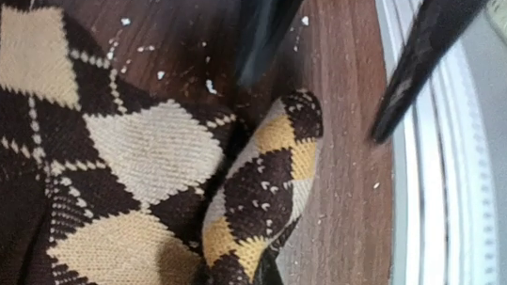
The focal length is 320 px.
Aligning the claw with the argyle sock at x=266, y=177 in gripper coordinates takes 0.008 metres to the right and 0.029 metres up.
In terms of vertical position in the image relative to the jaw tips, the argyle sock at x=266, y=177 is further up.
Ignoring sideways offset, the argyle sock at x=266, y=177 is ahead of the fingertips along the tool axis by 0.009 metres.
